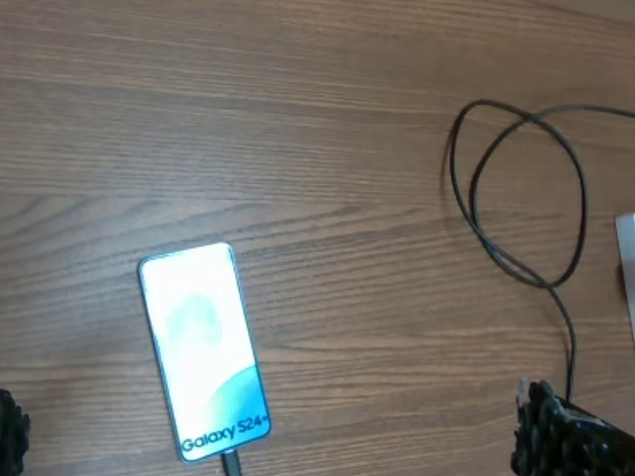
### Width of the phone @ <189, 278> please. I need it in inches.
roughly 2.9in

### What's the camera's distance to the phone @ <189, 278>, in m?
roughly 0.412m

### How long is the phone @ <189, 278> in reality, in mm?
roughly 157mm

